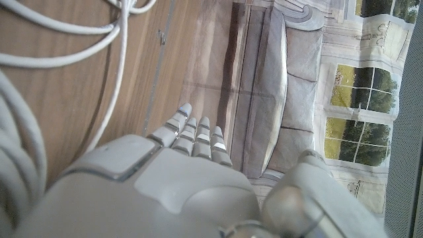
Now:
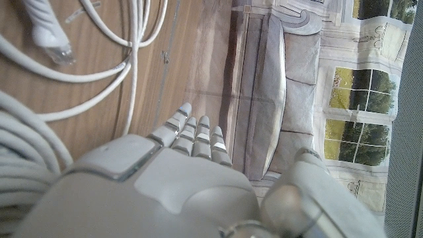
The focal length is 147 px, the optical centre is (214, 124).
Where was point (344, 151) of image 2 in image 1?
[345, 150]
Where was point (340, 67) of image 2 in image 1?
[341, 64]
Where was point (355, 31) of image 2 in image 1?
[358, 28]
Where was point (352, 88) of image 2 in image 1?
[354, 86]
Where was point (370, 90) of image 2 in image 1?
[372, 89]
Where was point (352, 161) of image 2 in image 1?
[353, 161]
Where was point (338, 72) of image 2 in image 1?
[339, 69]
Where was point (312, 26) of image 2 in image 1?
[314, 21]
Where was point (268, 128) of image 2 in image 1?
[267, 124]
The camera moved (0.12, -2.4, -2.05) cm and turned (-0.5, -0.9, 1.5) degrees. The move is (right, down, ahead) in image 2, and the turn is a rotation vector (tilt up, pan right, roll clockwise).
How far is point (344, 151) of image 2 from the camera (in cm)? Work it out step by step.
In image 1: (345, 150)
Lens distortion: small
With the camera's turn undone = (345, 150) rotated by (0.5, 0.9, -1.5) degrees = (350, 146)
Shift in x = 350 - 344 = 6 px, too small to triangulate
Depth by eye ≈ 59.6 cm
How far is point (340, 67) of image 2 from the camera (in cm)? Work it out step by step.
In image 1: (341, 64)
Lens distortion: small, but non-square pixels can throw off triangulation
Depth by eye ≈ 58.1 cm
